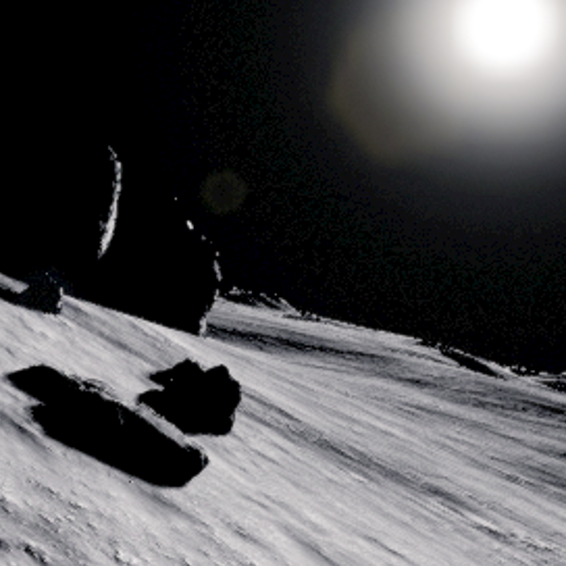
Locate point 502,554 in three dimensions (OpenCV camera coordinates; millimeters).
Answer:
(4636, 6041, 16740)

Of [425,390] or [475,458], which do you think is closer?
[475,458]

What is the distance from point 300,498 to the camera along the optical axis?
11.7 metres

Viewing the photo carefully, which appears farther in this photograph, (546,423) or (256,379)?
(546,423)

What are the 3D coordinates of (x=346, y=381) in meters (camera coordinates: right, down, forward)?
(4.03, 7.17, 51.48)

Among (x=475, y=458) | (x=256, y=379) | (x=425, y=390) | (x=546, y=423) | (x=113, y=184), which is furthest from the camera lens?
(x=425, y=390)

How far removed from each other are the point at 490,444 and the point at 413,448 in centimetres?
1276

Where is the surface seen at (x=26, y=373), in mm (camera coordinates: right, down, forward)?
(-4015, 1424, 9844)

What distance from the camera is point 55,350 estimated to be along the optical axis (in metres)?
13.2

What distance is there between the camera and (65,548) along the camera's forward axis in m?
4.95

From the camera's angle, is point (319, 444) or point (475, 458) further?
point (475, 458)

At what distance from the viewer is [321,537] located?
32.2 ft

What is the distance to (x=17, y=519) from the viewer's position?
16.3 ft

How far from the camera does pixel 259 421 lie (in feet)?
63.6

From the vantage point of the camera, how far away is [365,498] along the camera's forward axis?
50.5 ft

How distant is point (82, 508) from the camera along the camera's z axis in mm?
5887

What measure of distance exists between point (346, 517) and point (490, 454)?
1033 inches

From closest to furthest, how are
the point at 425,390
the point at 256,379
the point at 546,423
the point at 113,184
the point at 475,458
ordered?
the point at 113,184
the point at 256,379
the point at 475,458
the point at 546,423
the point at 425,390

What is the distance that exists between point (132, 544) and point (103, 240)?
76.0 ft

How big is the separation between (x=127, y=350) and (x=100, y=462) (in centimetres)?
1238

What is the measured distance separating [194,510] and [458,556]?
7960mm

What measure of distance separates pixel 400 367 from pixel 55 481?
7637 centimetres

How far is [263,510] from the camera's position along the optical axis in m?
9.59
